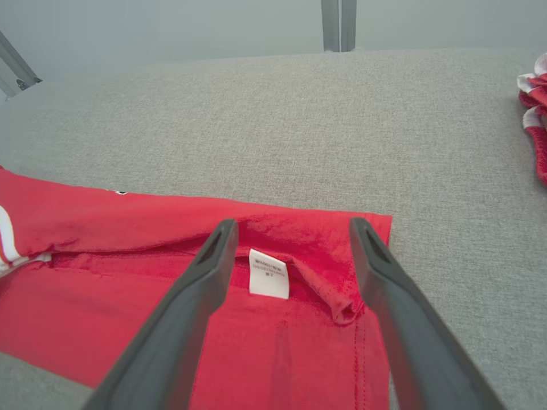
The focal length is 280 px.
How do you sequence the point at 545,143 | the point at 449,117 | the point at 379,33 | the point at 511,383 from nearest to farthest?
1. the point at 511,383
2. the point at 545,143
3. the point at 449,117
4. the point at 379,33

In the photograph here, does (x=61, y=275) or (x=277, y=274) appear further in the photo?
(x=61, y=275)

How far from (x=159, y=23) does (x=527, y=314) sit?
0.874m

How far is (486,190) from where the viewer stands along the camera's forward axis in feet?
0.679

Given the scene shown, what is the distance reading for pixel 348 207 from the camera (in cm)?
22.0

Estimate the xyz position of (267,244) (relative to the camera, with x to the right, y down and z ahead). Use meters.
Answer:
(-0.004, 0.027, 0.191)

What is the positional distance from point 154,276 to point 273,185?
0.384ft

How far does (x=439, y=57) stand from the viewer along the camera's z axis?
1.106 ft

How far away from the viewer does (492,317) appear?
0.534 feet

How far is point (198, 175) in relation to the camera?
0.886 feet

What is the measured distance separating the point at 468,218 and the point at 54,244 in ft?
1.053

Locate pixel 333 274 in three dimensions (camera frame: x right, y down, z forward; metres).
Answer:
(0.037, 0.044, 0.175)

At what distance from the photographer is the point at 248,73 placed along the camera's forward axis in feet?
1.252

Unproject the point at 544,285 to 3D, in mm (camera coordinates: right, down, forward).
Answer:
(169, 50, 165)

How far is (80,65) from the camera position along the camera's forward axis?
2.831 feet

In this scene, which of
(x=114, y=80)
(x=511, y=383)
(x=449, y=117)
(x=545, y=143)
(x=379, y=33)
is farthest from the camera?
(x=379, y=33)

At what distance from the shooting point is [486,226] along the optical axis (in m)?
0.192

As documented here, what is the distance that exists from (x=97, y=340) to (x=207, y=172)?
0.514 ft

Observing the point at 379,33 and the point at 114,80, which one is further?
the point at 379,33

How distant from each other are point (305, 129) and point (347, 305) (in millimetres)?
186

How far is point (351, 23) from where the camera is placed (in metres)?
0.609

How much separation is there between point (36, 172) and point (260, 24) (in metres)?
0.560

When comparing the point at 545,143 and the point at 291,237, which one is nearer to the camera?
the point at 291,237
